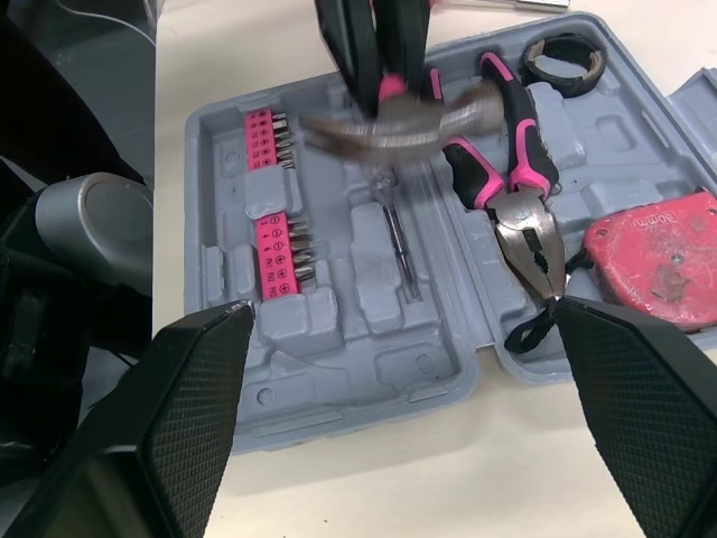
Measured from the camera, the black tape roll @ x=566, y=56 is 25.1 cm away.
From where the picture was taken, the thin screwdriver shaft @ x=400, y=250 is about 20.4 cm away.
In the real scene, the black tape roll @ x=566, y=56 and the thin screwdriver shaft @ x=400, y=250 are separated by 15.8 cm, point to point.
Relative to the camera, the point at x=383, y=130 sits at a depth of 15.8 cm.
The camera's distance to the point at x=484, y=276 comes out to 19.2 cm.
